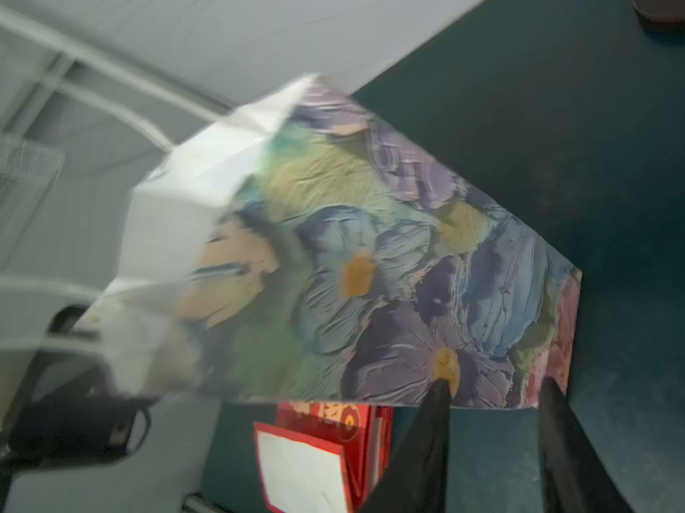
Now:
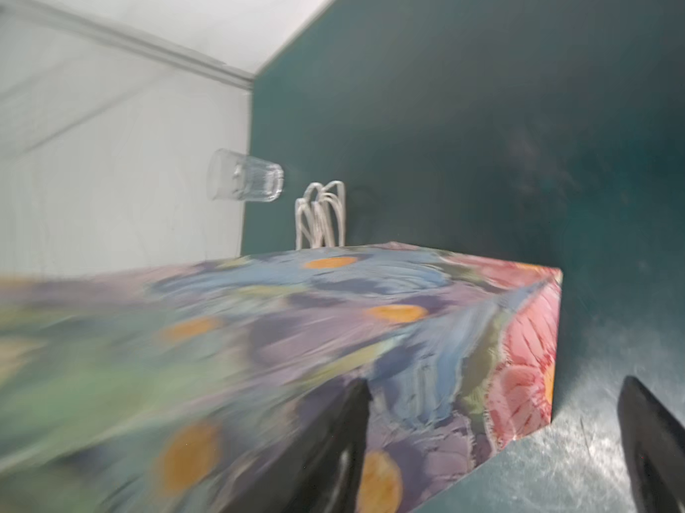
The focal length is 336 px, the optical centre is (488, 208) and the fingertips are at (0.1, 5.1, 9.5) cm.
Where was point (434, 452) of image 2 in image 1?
[484, 376]
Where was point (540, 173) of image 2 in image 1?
[558, 190]
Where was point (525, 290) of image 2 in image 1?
[562, 267]
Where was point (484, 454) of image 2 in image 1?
[513, 401]
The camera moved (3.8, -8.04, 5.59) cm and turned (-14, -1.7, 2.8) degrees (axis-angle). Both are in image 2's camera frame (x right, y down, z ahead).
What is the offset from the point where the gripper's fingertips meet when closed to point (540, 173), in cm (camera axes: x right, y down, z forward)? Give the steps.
Same point in image 1: (558, 190)
Lens distortion: small
With the camera's turn undone = (558, 190) rotated by (14, 1.7, -2.8) degrees = (569, 101)
Disparity in y = 101 - 173 = -72 px
Pixels from centre = 101 - 208 = -107 px
Depth = (focal length · move down - pixels from centre · move ahead) / disparity = (336 · (-8.04) - (-107) · 5.59) / (-72) = (-2701.44 - (-598.13)) / (-72) = -2103.31 / (-72) = 29.2 cm
Right of the camera ≈ 4.5 cm
Down from the camera ≈ -2.8 cm
From the fingertips = (right, down, depth) - fingertips = (4.5, -2.8, 29.2) - (0.1, 5.1, 9.5) = (4.4, -7.9, 19.7) cm
Would the fingertips close on that exact spot? no
